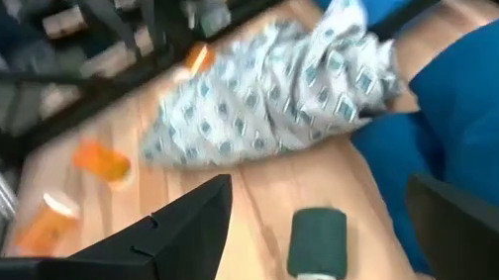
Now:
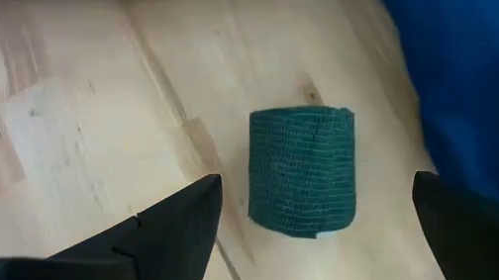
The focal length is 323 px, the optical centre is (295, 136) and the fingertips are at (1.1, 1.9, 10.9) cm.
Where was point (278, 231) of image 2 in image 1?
[299, 273]
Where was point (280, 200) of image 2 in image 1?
[301, 254]
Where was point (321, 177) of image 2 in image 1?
[322, 241]
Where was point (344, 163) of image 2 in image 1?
[336, 234]
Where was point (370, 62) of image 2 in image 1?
[363, 192]
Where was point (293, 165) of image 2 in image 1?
[308, 235]
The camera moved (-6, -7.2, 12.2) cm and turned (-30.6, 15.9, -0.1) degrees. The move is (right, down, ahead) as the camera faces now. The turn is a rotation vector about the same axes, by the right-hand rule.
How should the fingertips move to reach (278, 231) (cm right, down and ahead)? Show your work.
Same point in image 1: (299, 273)
Lens distortion: small
Without the rotation = (299, 273) rotated by (30.6, -15.9, 0.1) degrees = (208, 93)
Disparity in y = 93 - 231 = -138 px
Pixels from centre = 93 - 136 = -43 px
Depth = (focal length * move down - pixels from centre * move ahead) / disparity = (323 * (-7.2) - (-43) * 12.2) / (-138) = (-2325.6 - (-524.6)) / (-138) = -1801 / (-138) = 13.1 cm
Right of the camera = (x - centre x) * depth / focal length = (278 - 295) * 13.1 / 323 = -0.7 cm
Down from the camera = (y - centre y) * depth / focal length = (231 - 136) * 13.1 / 323 = 3.9 cm
From the fingertips = (right, down, depth) - fingertips = (-0.7, 3.9, 13.1) - (1.1, 1.9, 10.9) = (-1.8, 2.0, 2.2) cm
Between the fingers? no
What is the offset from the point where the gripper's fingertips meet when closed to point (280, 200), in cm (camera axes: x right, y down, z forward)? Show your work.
Same point in image 1: (301, 254)
Lens distortion: small
Without the rotation = (301, 254) rotated by (30.6, -15.9, 0.1) degrees = (209, 76)
Disparity in y = 76 - 200 = -124 px
Pixels from centre = 76 - 136 = -60 px
Depth = (focal length * move down - pixels from centre * move ahead) / disparity = (323 * (-7.2) - (-60) * 12.2) / (-124) = (-2325.6 - (-732)) / (-124) = -1593.6 / (-124) = 12.9 cm
Right of the camera = (x - centre x) * depth / focal length = (280 - 295) * 12.9 / 323 = -0.6 cm
Down from the camera = (y - centre y) * depth / focal length = (200 - 136) * 12.9 / 323 = 2.6 cm
From the fingertips = (right, down, depth) - fingertips = (-0.6, 2.6, 12.9) - (1.1, 1.9, 10.9) = (-1.7, 0.7, 2.0) cm
Between the fingers? no
